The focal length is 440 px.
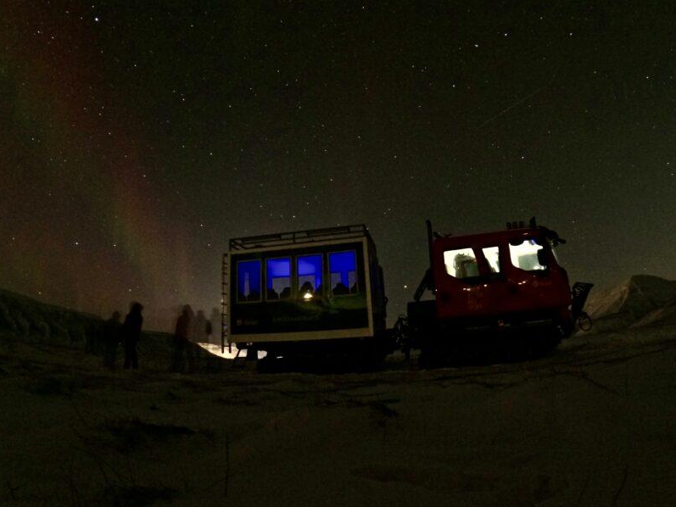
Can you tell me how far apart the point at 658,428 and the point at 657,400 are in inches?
30.1

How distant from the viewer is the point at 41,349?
799 inches

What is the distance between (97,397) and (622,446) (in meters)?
5.32

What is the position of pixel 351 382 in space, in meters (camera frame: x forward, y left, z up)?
(7.80, -0.26, -2.26)

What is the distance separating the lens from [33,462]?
2.81m

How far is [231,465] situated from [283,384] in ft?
16.1

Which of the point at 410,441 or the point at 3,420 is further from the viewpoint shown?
the point at 3,420

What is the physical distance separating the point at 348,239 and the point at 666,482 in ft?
32.0

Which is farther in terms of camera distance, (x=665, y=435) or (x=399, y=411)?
(x=399, y=411)

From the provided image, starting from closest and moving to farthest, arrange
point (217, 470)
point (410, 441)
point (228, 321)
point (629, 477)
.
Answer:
point (629, 477) < point (217, 470) < point (410, 441) < point (228, 321)

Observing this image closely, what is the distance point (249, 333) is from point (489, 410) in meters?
8.98

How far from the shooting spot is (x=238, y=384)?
26.2 feet

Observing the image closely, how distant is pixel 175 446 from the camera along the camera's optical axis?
10.6 feet

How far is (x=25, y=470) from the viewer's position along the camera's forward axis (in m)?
2.65

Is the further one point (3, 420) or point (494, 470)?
point (3, 420)

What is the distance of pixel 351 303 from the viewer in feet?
37.6

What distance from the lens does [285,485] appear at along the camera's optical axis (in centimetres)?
231

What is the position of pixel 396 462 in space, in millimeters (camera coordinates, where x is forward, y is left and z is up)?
(2645, -353, -1236)

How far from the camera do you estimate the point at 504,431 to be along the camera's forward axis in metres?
3.25

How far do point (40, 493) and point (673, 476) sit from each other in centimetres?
317

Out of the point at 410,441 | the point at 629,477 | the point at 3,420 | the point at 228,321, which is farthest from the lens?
the point at 228,321

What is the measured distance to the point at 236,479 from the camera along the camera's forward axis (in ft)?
8.08

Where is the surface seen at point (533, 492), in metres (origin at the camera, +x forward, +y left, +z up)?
(2.17, -0.97, -1.17)
